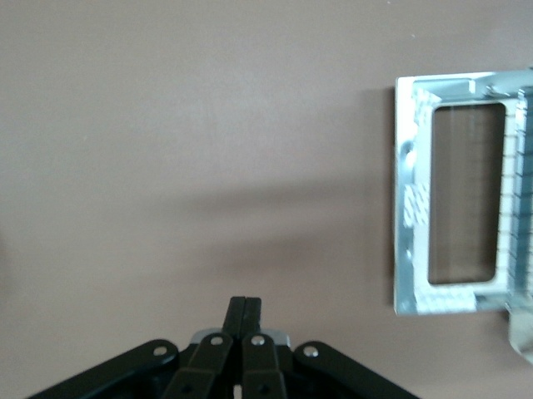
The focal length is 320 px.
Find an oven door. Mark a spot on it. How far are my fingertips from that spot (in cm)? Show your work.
Where the fingertips would meet: at (250, 310), depth: about 15.5 cm
Oven door: at (410, 200), depth: about 38.6 cm
Forward = object depth - fingertip depth = 38.6 - 15.5 = 23.1 cm
Right of the fingertips: about 17.8 cm
Down from the fingertips: about -5.3 cm
Straight-line distance = sqrt(forward^2 + right^2 + down^2) = sqrt(23.1^2 + 17.8^2 + (-5.3)^2) = 29.6 cm
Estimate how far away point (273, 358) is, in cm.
9.7
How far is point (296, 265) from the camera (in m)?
0.430
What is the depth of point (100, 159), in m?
0.396
